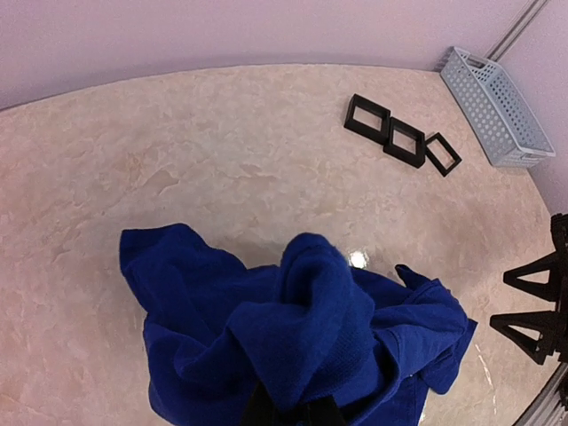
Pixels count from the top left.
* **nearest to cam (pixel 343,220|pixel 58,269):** pixel 58,269
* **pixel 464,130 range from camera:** 56.3 cm
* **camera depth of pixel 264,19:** 41.5 cm
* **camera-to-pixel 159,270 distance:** 26.3 cm
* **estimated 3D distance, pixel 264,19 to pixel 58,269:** 44.2 cm
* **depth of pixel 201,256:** 28.6 cm
